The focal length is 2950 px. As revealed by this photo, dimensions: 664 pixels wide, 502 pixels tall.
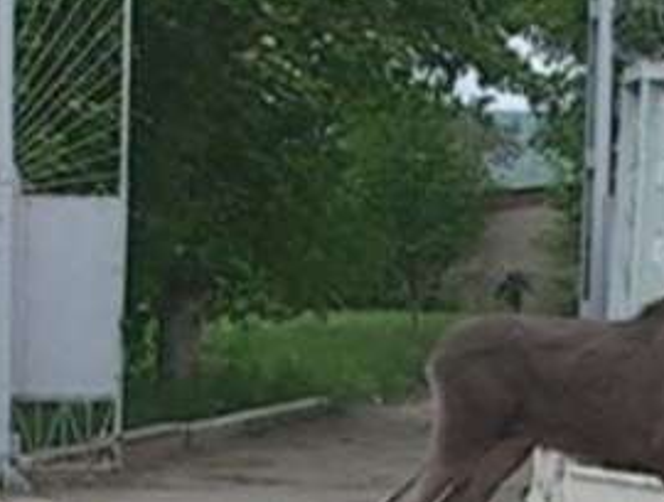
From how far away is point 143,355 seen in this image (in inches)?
1058

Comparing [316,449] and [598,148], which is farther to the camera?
[316,449]

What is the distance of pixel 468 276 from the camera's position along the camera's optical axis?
40.4 meters

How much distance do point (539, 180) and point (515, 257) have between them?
1.12 m

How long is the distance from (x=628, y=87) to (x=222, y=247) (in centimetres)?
779

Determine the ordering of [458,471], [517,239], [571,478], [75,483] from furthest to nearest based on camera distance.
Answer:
[517,239], [75,483], [571,478], [458,471]

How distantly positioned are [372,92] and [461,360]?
1393cm

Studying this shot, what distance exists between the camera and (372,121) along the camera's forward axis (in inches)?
1172

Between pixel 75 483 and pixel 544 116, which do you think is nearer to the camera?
pixel 75 483

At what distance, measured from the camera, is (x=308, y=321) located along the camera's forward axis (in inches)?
1456

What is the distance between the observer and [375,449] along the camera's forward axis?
2368cm

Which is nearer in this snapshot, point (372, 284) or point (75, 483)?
point (75, 483)

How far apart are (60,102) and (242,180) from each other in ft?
12.4

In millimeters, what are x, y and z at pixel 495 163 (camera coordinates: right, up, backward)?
(2274, 1215, -41122)

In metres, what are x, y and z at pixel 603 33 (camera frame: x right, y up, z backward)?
(1.73, 1.39, -18.83)

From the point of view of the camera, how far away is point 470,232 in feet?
130

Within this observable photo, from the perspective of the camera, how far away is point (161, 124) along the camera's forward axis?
23474mm

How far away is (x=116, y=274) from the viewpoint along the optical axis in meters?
19.7

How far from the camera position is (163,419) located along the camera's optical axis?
80.9ft

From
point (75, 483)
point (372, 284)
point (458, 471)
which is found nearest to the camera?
point (458, 471)

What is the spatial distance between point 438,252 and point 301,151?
13.8 m

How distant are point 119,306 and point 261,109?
4.64m

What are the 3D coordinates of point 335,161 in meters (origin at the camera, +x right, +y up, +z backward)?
(0.03, 0.79, -26.17)
